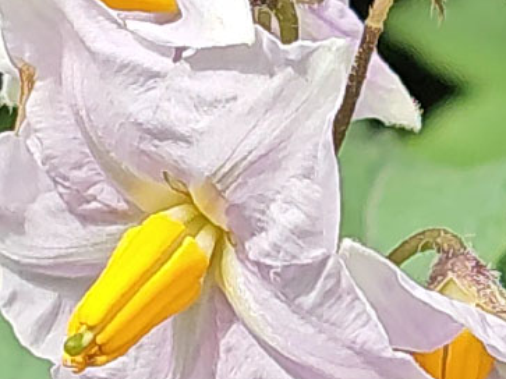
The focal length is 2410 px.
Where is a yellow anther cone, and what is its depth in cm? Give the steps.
Pixel: (141, 286)
Edges: (69, 365), (204, 218)
Size in pixels = √((204 − 69)² + (365 − 218)²) = 200 px
Real size ≈ 1.1 cm
Depth = focal length × real size ÷ size in pixels = 2410 × 1.1 ÷ 200 = 13.3 cm
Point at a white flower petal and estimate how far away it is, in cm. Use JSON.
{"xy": [80, 91], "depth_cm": 13.7}
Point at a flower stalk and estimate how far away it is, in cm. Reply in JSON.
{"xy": [378, 24], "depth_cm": 14.4}
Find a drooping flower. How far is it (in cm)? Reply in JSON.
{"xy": [179, 248], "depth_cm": 13.7}
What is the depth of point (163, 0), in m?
0.14
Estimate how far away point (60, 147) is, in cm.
14.1
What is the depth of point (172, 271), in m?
0.14
